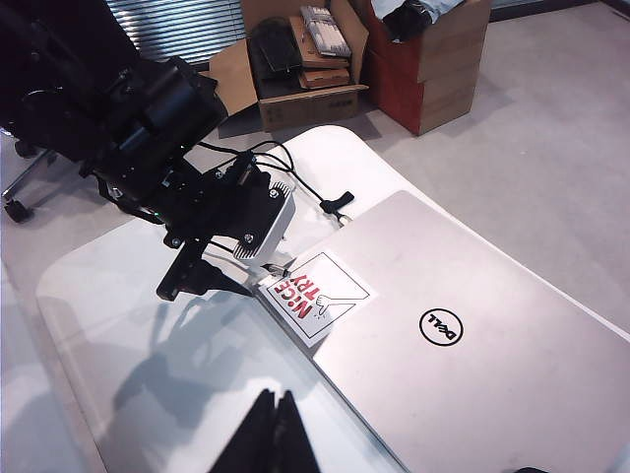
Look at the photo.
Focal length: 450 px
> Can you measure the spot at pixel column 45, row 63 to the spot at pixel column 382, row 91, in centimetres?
168.0
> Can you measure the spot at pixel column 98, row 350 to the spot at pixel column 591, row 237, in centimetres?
140.8
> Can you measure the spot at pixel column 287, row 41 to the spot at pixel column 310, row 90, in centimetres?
30.4
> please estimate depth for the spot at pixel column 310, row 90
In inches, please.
70.1
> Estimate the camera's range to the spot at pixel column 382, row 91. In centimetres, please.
185.1
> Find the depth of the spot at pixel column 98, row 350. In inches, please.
17.9
